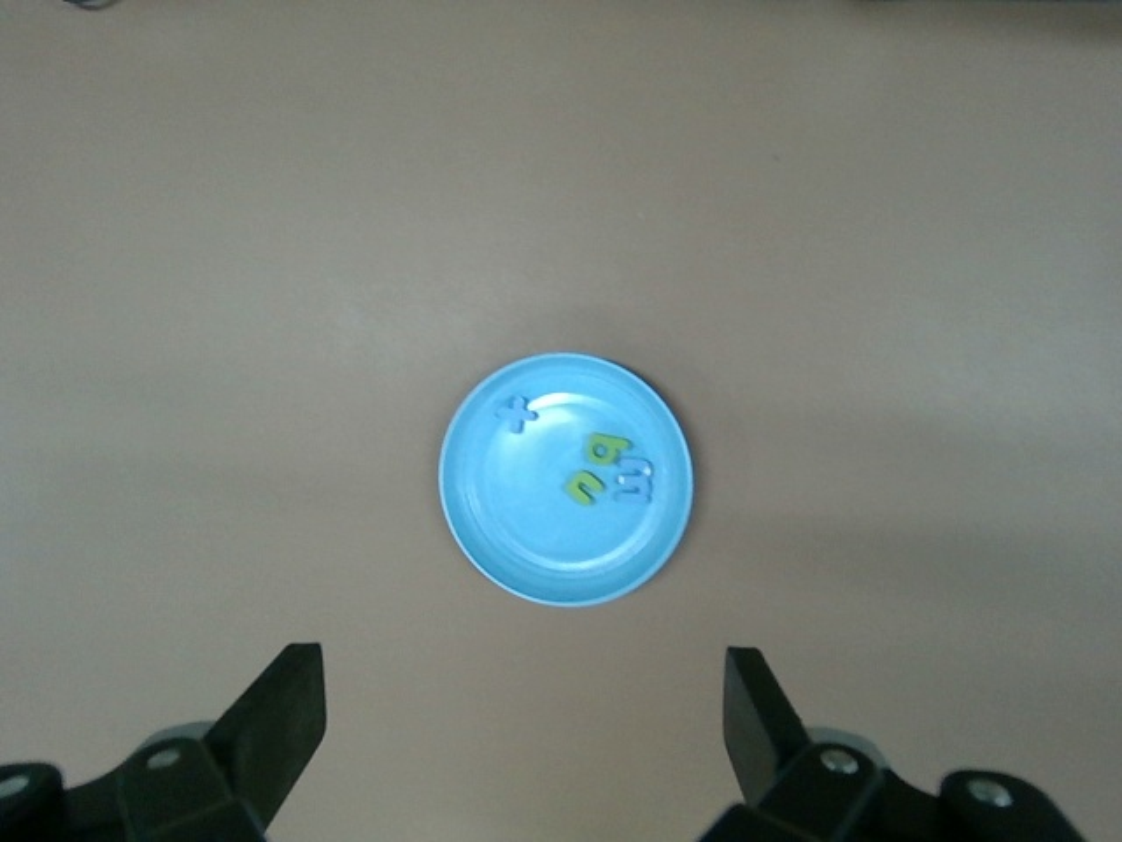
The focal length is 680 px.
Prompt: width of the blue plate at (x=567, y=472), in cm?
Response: 20.1 centimetres

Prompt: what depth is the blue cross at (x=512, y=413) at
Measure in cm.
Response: Its depth is about 54.8 centimetres.

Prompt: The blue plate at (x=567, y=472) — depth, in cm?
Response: Looks like 54.9 centimetres.

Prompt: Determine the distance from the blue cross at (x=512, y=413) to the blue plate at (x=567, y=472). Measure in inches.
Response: That's roughly 2.6 inches.

